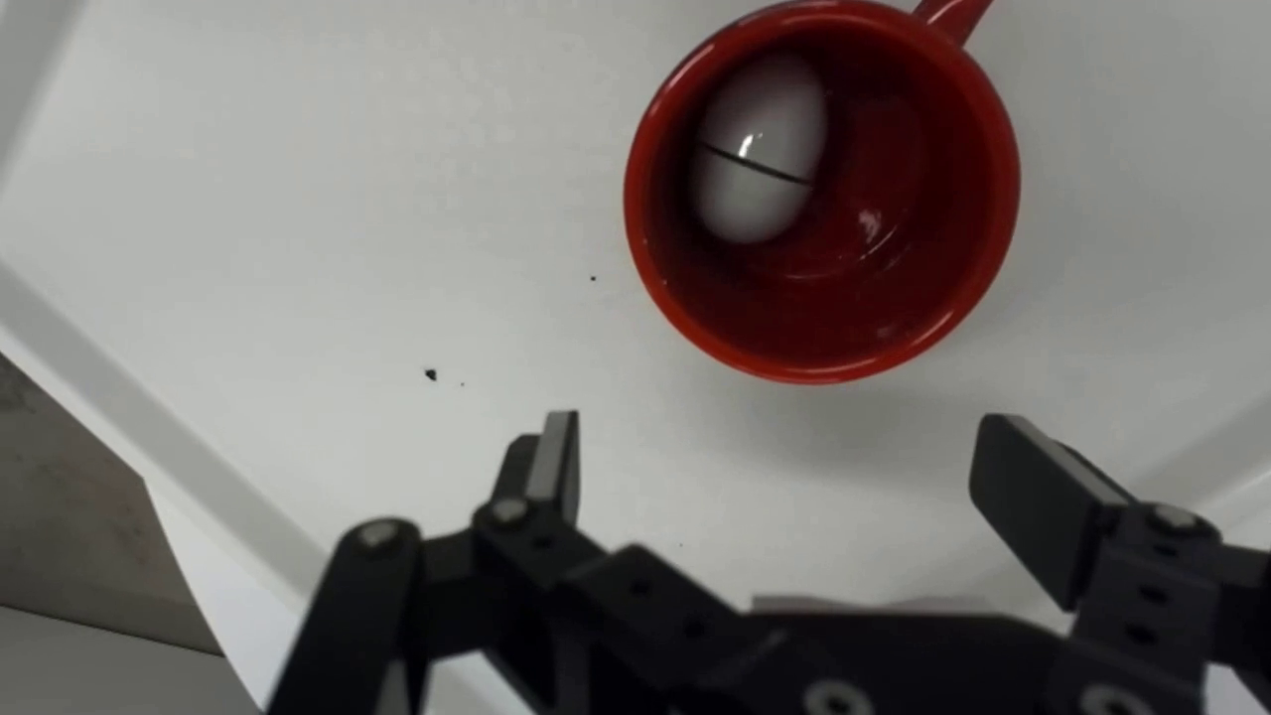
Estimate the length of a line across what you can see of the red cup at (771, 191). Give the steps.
Real span ≈ 9.3 cm
Edge pixels: (624, 191), (1019, 191)
Span in pixels = 1019 - 624 = 395 px
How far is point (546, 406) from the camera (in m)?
0.307
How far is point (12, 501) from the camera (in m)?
1.820
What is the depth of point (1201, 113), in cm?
21.4
